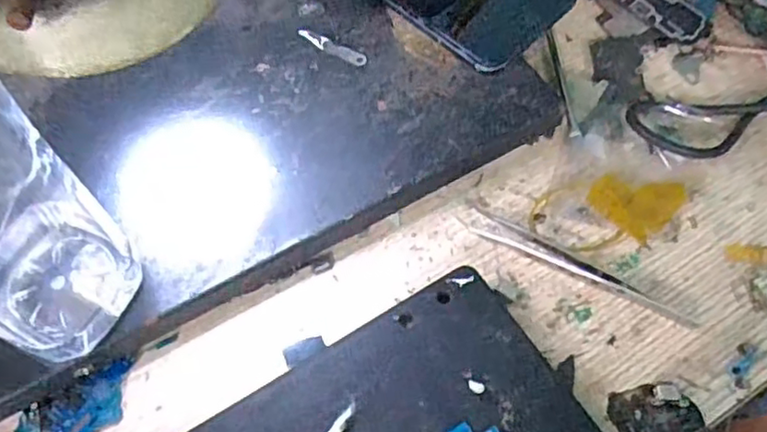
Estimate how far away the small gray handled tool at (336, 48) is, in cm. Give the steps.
Opposite edges: (297, 31), (366, 63)
Physical size parallel to the image plane ~ 4.1 cm
Size in the image = sqrt((366 - 297)**2 + (63 - 31)**2) = 76 px
Focal length ~ 670 px
Depth = focal length * physical size / size in the image = 670 * 4.1 / 76 = 36.1 cm
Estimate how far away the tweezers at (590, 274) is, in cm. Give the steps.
Opposite edges: (459, 211), (692, 327)
Physical size parallel to the image plane ~ 12.3 cm
Size in the image = sqrt((692 - 459)**2 + (327 - 211)**2) = 260 px
Depth = focal length * physical size / size in the image = 670 * 12.3 / 260 = 31.7 cm
